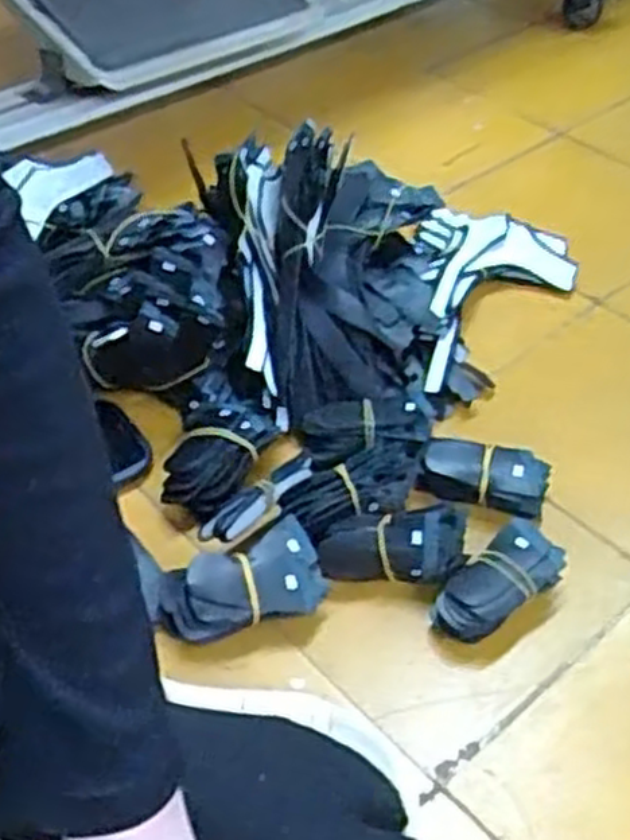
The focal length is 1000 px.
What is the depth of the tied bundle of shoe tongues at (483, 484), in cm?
65.9
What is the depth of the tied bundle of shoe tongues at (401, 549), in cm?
60.7
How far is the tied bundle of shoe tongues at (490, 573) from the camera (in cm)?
59.8
